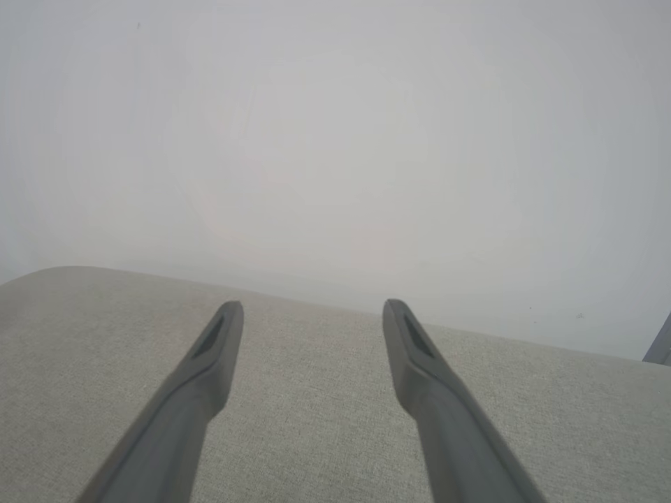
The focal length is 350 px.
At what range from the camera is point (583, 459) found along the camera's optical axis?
259mm

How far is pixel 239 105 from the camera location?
1.583 feet

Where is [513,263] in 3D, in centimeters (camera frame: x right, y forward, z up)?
(24.3, 49.7, -1.6)

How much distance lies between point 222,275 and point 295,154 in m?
0.28

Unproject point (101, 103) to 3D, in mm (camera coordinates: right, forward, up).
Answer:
(-387, 533, 246)

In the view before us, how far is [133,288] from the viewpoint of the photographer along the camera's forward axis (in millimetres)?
462

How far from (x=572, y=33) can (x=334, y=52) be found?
255 millimetres

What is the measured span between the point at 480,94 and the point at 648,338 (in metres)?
0.41

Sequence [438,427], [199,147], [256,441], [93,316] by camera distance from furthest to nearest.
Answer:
[199,147] → [93,316] → [256,441] → [438,427]

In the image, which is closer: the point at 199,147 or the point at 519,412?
the point at 519,412

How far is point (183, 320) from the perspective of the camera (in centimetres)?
39.1

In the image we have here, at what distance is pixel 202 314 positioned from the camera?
0.41 m

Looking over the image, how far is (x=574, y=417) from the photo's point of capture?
29.4cm

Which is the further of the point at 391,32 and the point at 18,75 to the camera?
the point at 18,75

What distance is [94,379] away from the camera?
305 millimetres

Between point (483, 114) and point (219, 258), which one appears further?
point (219, 258)

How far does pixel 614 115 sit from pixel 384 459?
1.403 ft

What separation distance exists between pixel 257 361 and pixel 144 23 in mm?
492

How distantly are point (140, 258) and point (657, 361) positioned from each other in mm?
880

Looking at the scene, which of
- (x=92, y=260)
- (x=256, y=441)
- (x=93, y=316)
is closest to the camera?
(x=256, y=441)

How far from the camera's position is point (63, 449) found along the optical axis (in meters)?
0.24

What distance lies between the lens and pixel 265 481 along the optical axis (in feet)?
0.76

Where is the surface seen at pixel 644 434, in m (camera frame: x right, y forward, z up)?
(0.243, 0.281, -0.144)
